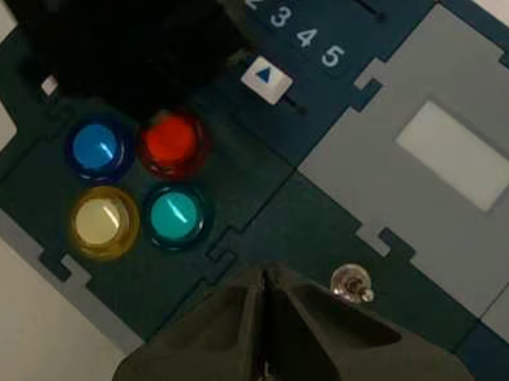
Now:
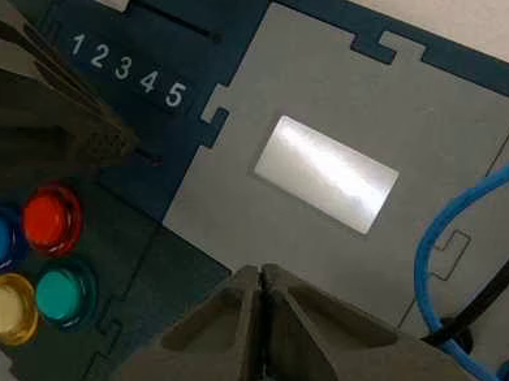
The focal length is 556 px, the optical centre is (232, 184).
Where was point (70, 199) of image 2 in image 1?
[201, 128]
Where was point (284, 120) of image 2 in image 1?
[430, 104]
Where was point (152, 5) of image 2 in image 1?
out of view
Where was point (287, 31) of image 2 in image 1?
[446, 31]
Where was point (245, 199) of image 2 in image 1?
[384, 163]
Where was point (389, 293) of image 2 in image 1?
[499, 262]
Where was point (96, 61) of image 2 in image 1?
[251, 2]
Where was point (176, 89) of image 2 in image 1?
[334, 51]
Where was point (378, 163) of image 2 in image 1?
[501, 157]
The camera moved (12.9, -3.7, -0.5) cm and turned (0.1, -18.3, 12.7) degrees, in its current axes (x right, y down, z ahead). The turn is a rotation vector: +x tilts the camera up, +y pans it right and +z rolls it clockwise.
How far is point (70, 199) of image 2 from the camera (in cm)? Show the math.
In image 1: (201, 128)
Lens distortion: small
Corrected for the turn = (201, 128) rotated by (-0.1, 18.3, -12.7) degrees = (368, 116)
Disparity in x = 368 - 70 = 298 px
Pixels from centre = 368 - 232 = 136 px
Depth = (focal length * move right - pixels from centre * move ahead) / disparity = (556 * 12.9 - 136 * (-0.5)) / 298 = (7172.4 - (-68)) / 298 = 7240.4 / 298 = 24.3 cm
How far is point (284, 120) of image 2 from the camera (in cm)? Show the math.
In image 1: (430, 104)
Lens distortion: small
Corrected for the turn = (430, 104) rotated by (-0.1, 18.3, -12.7) degrees = (634, 19)
Disparity in x = 634 - 284 = 350 px
Pixels from centre = 634 - 232 = 402 px
Depth = (focal length * move right - pixels from centre * move ahead) / disparity = (556 * 12.9 - 402 * (-0.5)) / 350 = (7172.4 - (-201)) / 350 = 7373.4 / 350 = 21.1 cm
